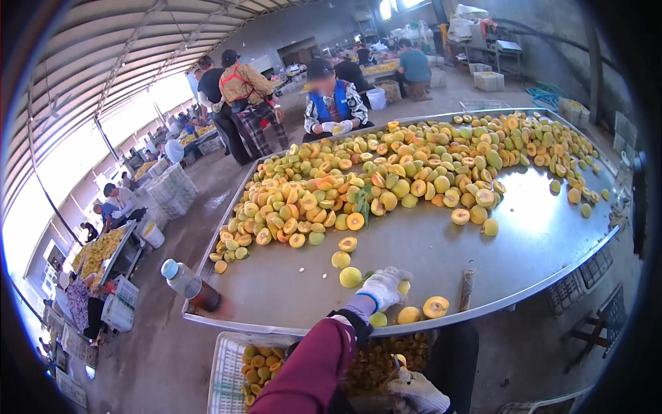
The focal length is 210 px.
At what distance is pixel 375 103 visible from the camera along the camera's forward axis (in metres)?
2.659

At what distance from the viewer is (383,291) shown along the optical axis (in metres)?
0.415

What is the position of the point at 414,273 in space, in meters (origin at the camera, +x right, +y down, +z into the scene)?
(0.245, 0.187, 0.521)

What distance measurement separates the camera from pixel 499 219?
524mm

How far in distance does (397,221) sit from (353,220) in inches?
6.05

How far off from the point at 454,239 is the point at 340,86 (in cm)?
120.5

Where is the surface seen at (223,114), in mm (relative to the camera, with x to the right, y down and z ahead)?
(-1254, -1131, 2243)

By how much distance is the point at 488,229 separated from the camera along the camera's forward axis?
0.508 metres

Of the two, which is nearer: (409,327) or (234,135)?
(409,327)

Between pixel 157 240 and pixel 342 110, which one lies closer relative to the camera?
pixel 342 110

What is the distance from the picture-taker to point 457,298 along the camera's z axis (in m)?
0.419

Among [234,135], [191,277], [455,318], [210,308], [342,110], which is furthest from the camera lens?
[234,135]

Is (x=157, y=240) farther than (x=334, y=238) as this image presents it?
Yes

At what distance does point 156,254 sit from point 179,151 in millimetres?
2711

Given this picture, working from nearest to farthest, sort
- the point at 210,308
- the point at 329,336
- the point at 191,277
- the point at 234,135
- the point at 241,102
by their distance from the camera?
the point at 329,336
the point at 191,277
the point at 210,308
the point at 241,102
the point at 234,135

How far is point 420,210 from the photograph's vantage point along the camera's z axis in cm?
69.5

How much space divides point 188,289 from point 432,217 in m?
0.880

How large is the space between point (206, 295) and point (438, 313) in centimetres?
75.2

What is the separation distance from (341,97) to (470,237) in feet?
3.872

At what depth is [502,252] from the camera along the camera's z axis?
438mm

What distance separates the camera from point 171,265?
1.714 ft

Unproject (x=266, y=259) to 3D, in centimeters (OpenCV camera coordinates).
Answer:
(-21.8, 20.4, 75.3)

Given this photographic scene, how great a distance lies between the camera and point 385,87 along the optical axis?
8.554 ft
